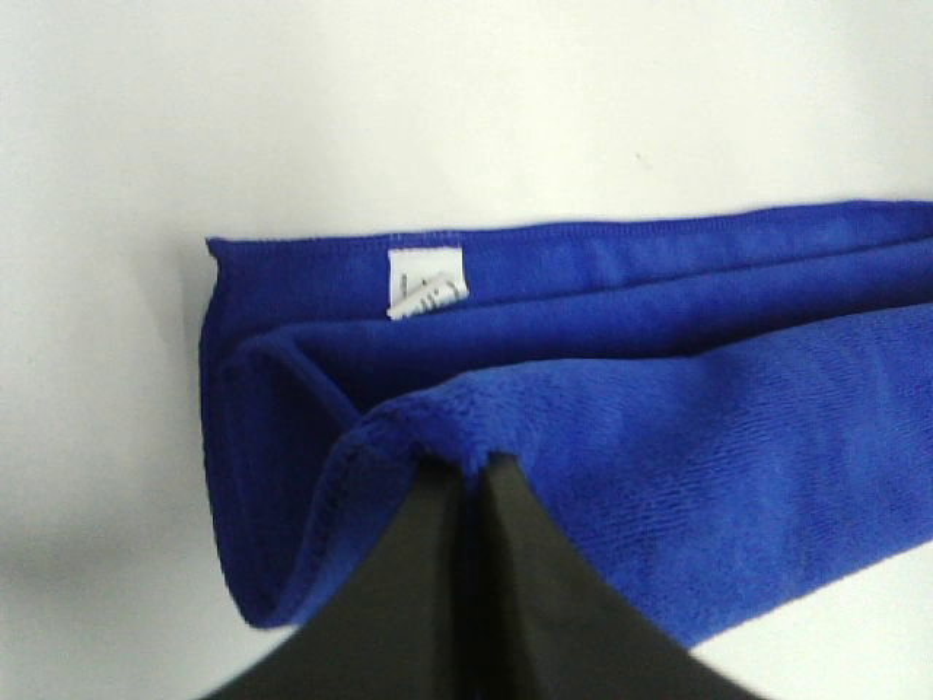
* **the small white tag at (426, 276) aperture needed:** 2.5 cm
